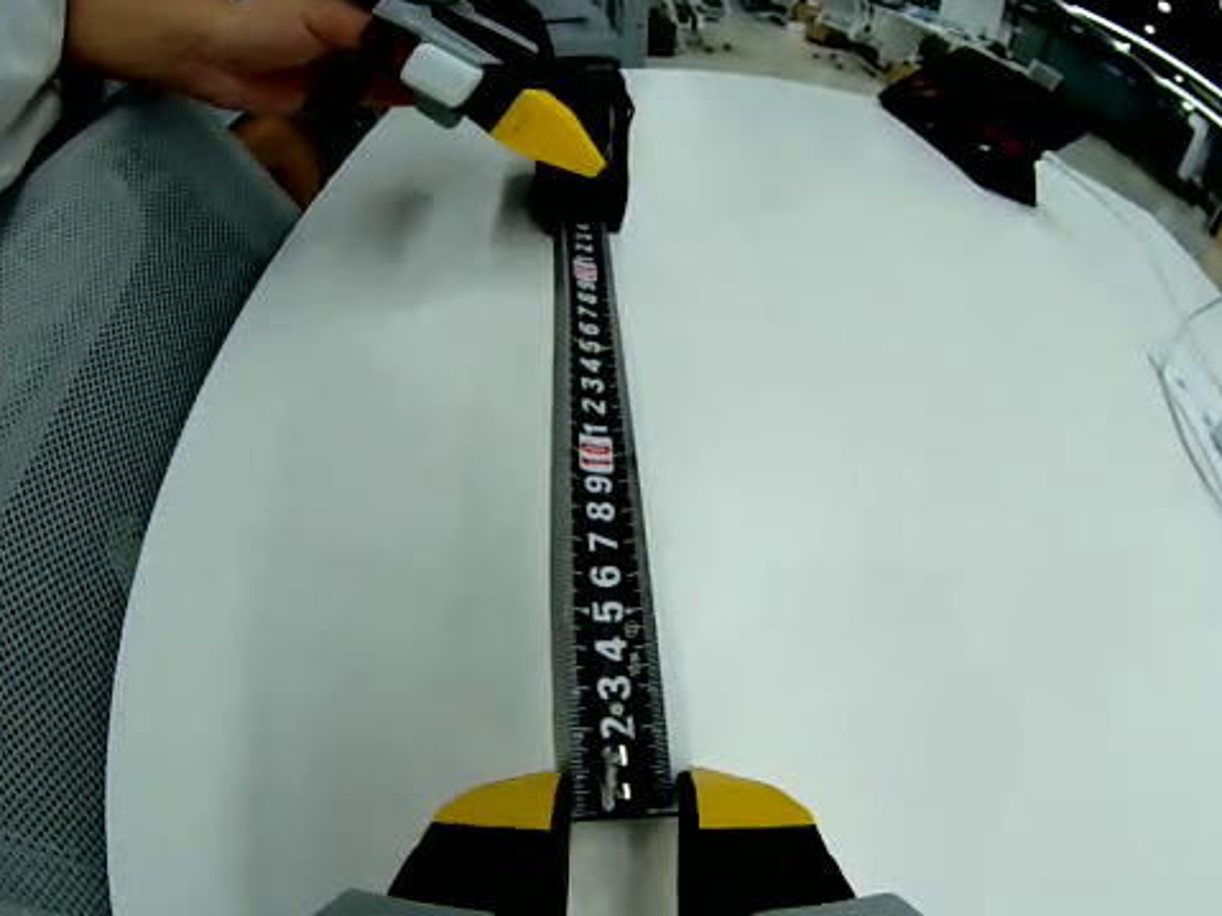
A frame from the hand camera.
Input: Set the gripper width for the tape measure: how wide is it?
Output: The tape measure is approximately 0.025 meters in width.
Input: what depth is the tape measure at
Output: The camera depth at the tape measure is 0.121 meters.
